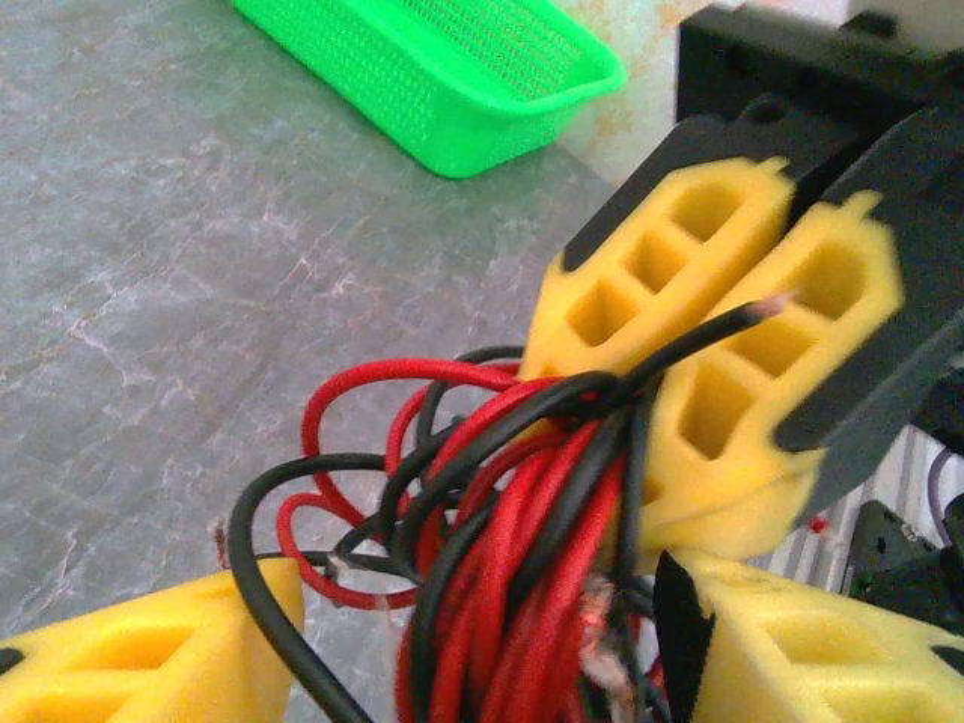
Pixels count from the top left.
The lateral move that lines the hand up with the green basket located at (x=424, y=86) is 1.8 in to the left.
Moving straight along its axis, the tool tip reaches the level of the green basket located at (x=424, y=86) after 16.6 in.
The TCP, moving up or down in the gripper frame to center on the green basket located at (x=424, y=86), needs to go 2.6 in up.
